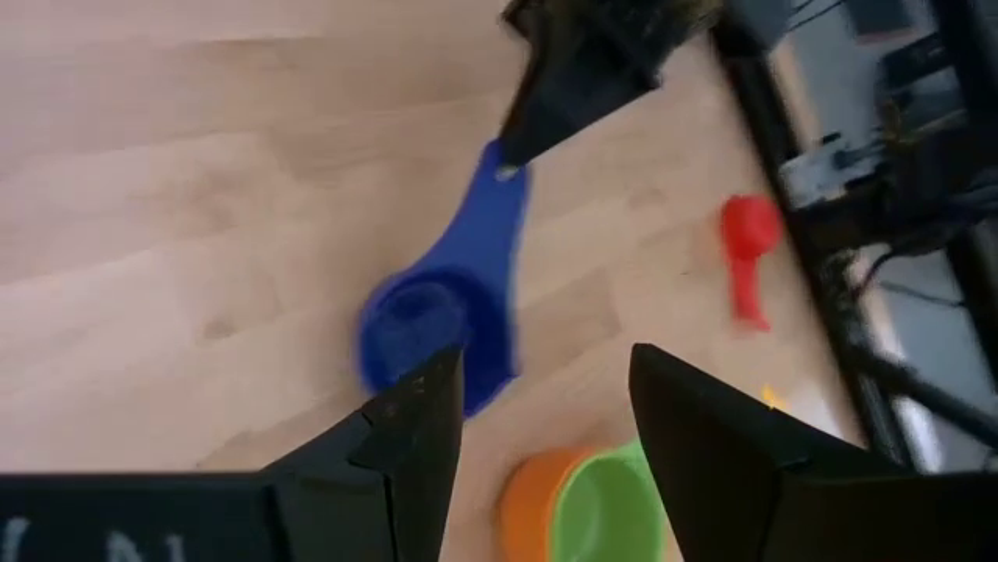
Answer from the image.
Q1. If the image is split into two equal columns numbered 0 and 1 from the right, which holds the red cup at pixel [746, 248], column 0 or column 1? Answer in JSON.
A1. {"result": "column 0"}

Q2. To get the red cup at pixel [746, 248] sliding toward the dark blue cup at pixel [445, 305], which side of it do I hit, right or left, camera view? Answer in JSON.
A2. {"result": "right"}

